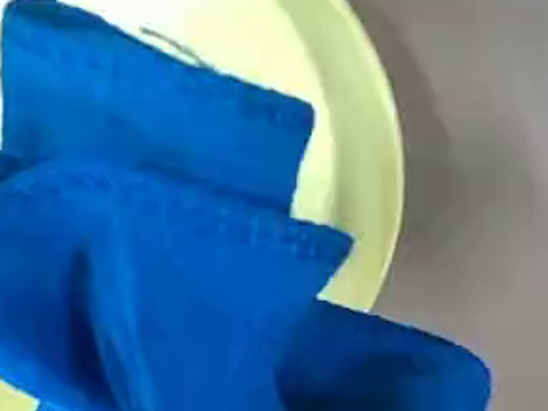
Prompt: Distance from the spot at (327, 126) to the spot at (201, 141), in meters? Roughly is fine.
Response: 0.11

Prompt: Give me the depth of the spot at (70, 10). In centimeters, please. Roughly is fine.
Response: 12

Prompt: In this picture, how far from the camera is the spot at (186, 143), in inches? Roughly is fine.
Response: 5

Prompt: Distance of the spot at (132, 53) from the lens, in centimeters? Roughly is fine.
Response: 11

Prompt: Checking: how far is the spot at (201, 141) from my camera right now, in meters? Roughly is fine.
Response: 0.12

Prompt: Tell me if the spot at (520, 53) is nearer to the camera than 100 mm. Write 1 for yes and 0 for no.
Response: 0

